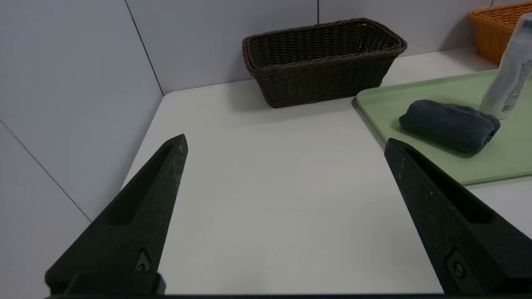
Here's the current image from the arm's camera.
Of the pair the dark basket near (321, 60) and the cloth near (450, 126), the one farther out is the dark basket.
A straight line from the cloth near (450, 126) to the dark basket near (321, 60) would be 22 centimetres long.
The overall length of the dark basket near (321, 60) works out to 28 centimetres.
